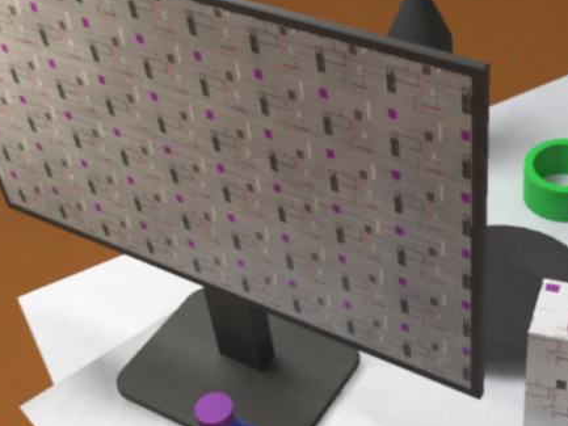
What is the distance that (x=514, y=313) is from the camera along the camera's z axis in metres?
1.151

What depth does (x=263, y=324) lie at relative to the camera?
1.095 metres

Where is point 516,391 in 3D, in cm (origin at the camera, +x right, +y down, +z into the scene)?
(23.5, 18.0, 108.1)

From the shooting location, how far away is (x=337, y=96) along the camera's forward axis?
78.2cm

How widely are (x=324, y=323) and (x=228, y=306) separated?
0.133 m

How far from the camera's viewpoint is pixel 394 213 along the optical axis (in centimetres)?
82.9

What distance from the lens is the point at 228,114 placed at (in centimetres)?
86.7

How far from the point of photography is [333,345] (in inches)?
44.94

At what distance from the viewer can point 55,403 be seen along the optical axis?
3.749 ft

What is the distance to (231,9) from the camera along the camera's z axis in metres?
0.788

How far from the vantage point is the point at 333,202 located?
0.862 m

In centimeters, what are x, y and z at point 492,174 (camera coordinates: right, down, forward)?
(25.7, -4.7, 132.4)

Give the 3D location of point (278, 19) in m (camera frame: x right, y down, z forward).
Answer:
(-0.004, -0.137, 0.767)
